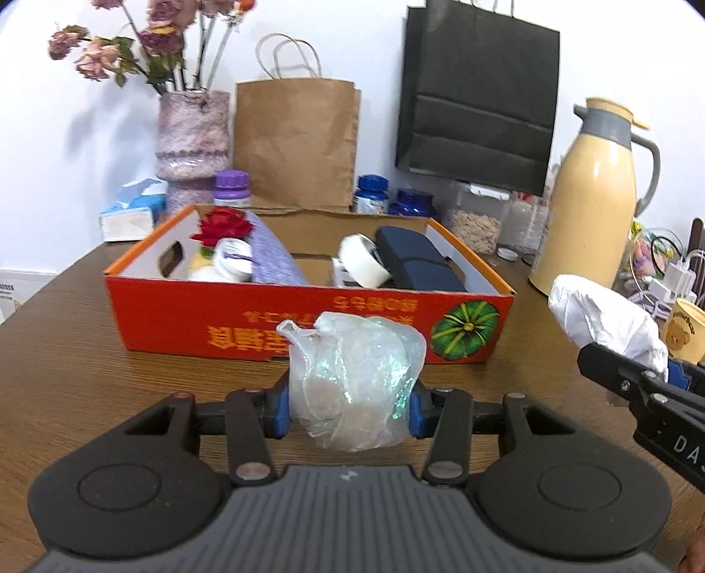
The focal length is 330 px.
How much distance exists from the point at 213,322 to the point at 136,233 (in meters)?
0.36

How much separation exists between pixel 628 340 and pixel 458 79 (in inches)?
17.94

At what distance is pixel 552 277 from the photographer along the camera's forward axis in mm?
408

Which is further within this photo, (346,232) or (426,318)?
(346,232)

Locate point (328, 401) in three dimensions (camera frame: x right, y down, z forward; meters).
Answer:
(-0.008, 0.037, 0.110)

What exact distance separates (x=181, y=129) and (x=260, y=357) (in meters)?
0.39

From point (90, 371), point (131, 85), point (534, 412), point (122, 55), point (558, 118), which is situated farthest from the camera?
point (558, 118)

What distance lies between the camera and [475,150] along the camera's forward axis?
45.7 cm

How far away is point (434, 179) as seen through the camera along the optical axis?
1.876 feet

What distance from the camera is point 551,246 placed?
40.5 cm

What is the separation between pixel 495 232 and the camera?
1.758ft

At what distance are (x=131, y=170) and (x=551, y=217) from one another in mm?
772

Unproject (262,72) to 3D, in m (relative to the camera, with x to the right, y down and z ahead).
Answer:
(-0.157, -0.397, 0.477)

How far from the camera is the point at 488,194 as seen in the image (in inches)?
19.18

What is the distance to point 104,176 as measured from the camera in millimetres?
533

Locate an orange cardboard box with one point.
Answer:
(308, 318)

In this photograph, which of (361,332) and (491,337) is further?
(491,337)

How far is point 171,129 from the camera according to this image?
40.4cm

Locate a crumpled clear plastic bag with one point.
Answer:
(357, 375)
